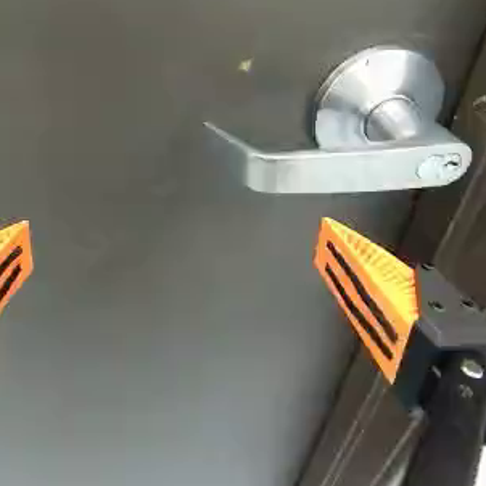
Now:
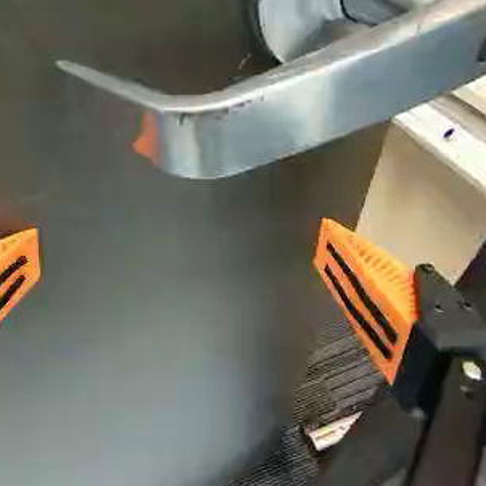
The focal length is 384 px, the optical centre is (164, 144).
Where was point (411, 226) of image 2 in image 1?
hidden
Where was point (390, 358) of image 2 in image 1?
on the gripper
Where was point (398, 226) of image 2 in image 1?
hidden
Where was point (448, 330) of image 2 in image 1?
on the gripper
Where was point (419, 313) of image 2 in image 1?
on the gripper
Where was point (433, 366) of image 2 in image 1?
on the gripper
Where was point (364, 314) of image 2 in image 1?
on the gripper
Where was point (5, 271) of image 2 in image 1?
on the gripper
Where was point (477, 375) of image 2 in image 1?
on the gripper
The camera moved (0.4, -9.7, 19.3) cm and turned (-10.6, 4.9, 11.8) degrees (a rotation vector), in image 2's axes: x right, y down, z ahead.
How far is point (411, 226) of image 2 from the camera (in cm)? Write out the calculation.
In image 1: hidden, so can't triangulate
Estimated depth ≈ 89.5 cm
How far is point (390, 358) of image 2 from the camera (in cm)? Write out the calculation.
In image 1: it moves with the camera, so can't triangulate
Estimated depth ≈ 12.4 cm
